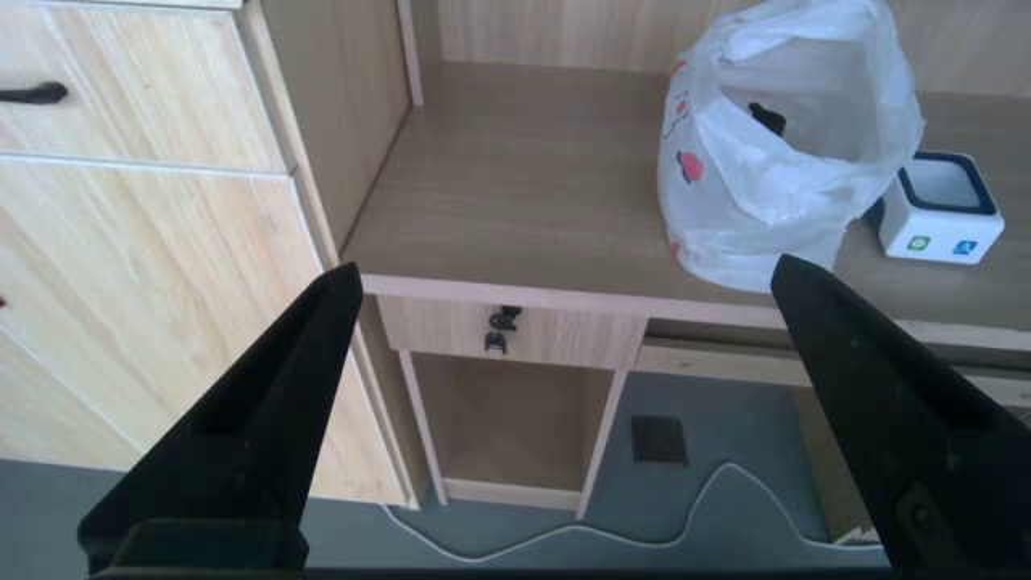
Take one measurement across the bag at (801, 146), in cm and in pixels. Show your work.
Physical size ~ 23.3 cm
Opposite edges: (661, 146), (917, 146)
Size in pixels = 917 - 661 = 256 px
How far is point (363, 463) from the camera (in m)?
0.844
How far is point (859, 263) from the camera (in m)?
0.560
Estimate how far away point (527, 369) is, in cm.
110.2
